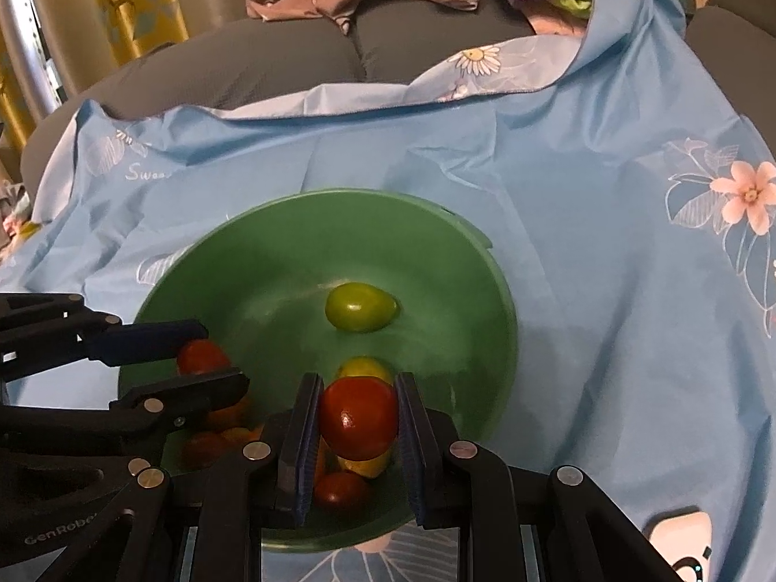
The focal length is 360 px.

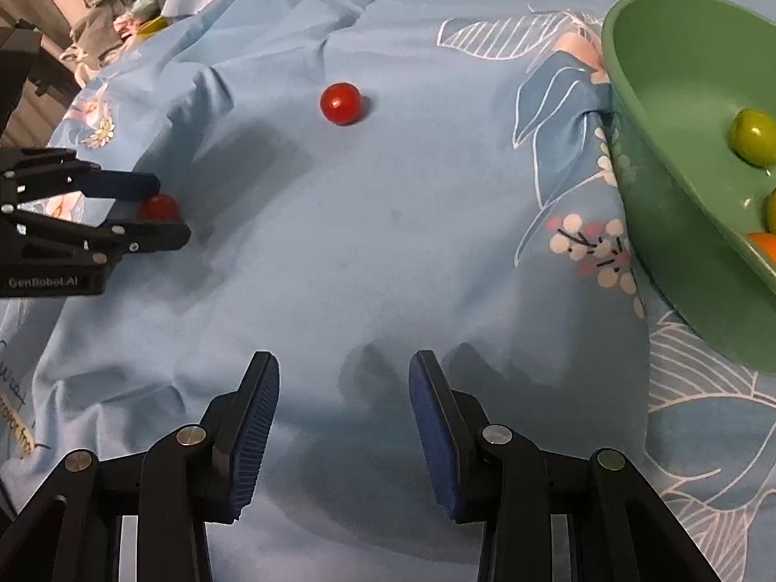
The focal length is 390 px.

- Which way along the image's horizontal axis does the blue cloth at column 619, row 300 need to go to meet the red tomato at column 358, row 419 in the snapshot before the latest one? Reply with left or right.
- Left.
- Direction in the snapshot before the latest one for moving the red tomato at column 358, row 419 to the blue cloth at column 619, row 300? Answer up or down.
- Up.
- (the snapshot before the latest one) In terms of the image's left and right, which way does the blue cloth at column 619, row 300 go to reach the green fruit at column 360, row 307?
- Left.
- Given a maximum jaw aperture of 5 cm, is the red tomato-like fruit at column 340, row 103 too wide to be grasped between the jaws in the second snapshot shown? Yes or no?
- No.
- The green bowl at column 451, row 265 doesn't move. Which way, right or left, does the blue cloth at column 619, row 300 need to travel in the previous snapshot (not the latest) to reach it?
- Left.
